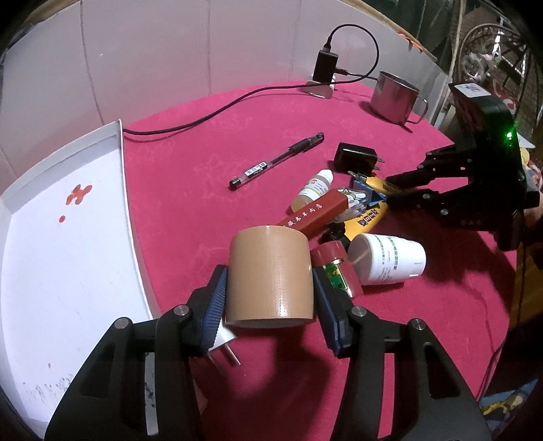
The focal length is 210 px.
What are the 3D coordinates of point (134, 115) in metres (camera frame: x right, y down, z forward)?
(-0.216, -0.171, 0.254)

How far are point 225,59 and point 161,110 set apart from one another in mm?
143

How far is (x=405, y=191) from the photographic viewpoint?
0.192 meters

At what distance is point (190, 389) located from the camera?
4.3 cm

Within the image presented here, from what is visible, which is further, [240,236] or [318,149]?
[318,149]

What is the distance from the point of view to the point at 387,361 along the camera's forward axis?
0.354 feet

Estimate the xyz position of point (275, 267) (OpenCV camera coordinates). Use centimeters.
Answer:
(0.3, 2.1, 9.5)

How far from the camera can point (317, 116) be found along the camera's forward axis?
29.0 centimetres

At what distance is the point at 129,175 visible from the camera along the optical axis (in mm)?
189

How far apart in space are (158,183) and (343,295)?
0.189m

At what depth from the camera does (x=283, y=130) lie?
0.841ft

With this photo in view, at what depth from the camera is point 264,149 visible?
227 mm

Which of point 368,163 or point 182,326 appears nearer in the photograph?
point 182,326

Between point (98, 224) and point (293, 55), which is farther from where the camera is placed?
point (293, 55)

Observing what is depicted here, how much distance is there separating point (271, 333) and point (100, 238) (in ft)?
0.531

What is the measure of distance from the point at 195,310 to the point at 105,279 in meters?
0.108

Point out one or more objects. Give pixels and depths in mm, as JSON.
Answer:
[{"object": "tape roll", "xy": [270, 280], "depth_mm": 91}]

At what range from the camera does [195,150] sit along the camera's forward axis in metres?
0.218
